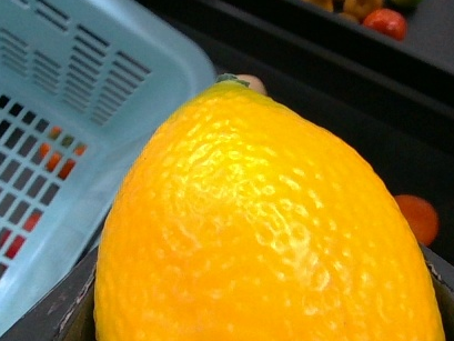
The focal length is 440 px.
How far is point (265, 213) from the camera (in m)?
0.07
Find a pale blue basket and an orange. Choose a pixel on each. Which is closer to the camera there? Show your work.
Pale blue basket: at (1, 43), depth ~ 35.3 cm
Orange: at (264, 292), depth ~ 6.2 cm
Compare the depths: 6.2 < 35.3
Closer: orange
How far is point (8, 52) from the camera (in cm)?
36.2
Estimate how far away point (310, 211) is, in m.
0.07
